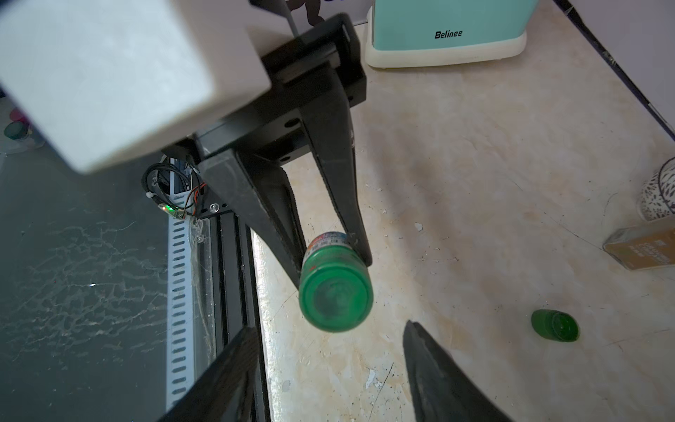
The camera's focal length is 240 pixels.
- Tell me how far the end effector's fingertips are from the green paint jar at (336, 287).
- Around 1.8 cm
